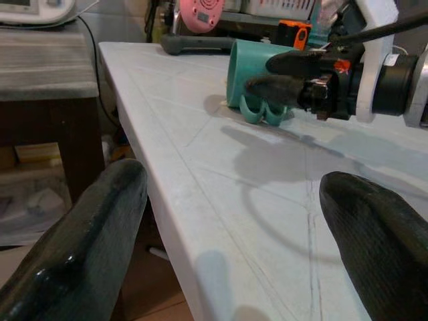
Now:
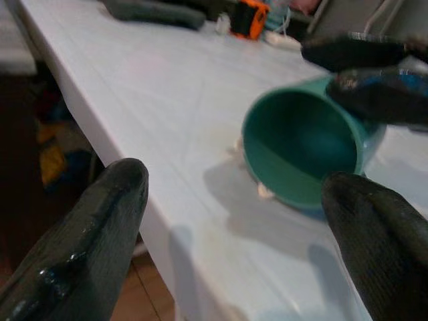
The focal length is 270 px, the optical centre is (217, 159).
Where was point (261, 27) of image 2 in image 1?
[305, 45]
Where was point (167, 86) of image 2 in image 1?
[196, 98]
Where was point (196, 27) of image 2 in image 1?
hidden
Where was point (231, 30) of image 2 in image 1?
hidden
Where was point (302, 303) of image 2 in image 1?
[257, 245]
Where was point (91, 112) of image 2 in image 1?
[130, 118]
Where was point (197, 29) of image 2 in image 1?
hidden
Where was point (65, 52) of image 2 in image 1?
[122, 80]
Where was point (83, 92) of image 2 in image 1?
[127, 105]
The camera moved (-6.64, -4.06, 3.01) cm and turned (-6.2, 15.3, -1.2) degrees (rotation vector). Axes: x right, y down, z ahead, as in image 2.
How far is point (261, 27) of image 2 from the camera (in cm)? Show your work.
Same point in image 1: (305, 45)
Lens distortion: small
With the camera's turn undone = (305, 45) rotated by (6.2, -15.3, 1.2) degrees = (235, 17)
Parallax in x = 235 - 261 = -26 px
Pixels from centre = 235 - 217 = 18 px
Depth = (focal length · move right - pixels from centre · move ahead) / parallax = (270 · (-6.64) - 18 · 3.01) / (-26) = (-1792.8 - 54.18) / (-26) = -1846.98 / (-26) = 71.0 cm
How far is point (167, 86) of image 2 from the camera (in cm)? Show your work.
Same point in image 1: (196, 98)
Lens distortion: small
With the camera's turn undone = (196, 98) rotated by (6.2, -15.3, 1.2) degrees = (120, 60)
Parallax in x = 120 - 167 = -47 px
Pixels from centre = 120 - 217 = -97 px
Depth = (focal length · move right - pixels from centre · move ahead) / parallax = (270 · (-6.64) - (-97) · 3.01) / (-47) = (-1792.8 - (-291.97)) / (-47) = -1500.83 / (-47) = 31.9 cm
